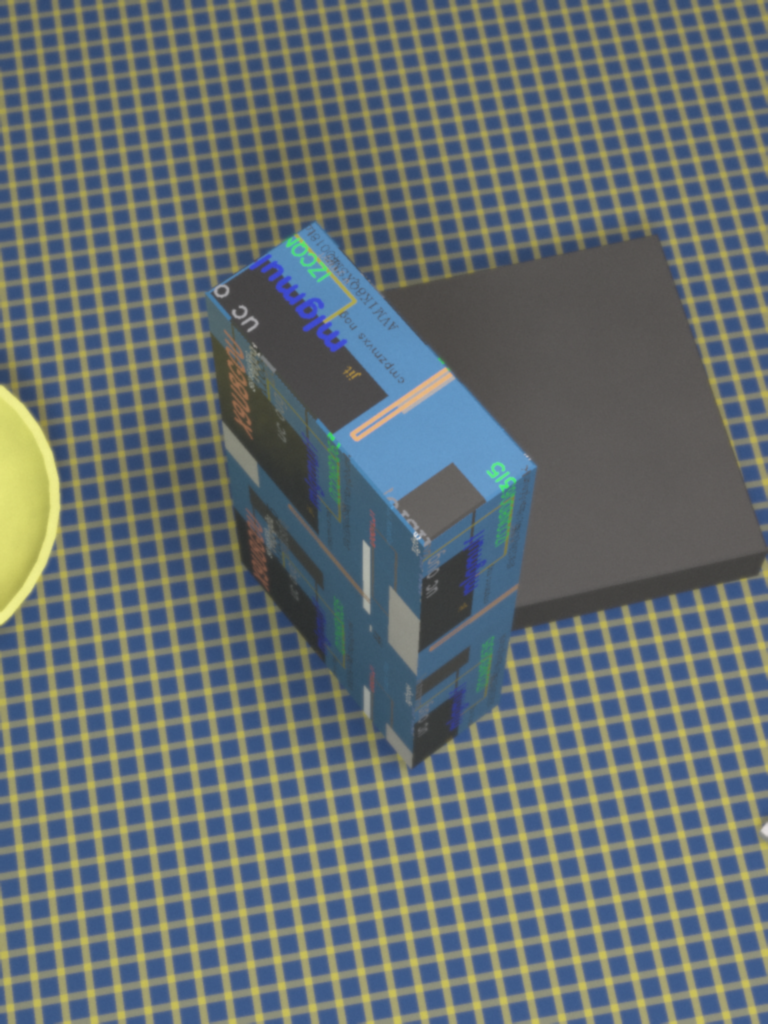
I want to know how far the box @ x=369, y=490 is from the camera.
54 centimeters
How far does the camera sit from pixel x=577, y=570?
69 centimeters
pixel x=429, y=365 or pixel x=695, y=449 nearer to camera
pixel x=429, y=365
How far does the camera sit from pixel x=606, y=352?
72 centimeters
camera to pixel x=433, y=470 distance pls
53 centimeters
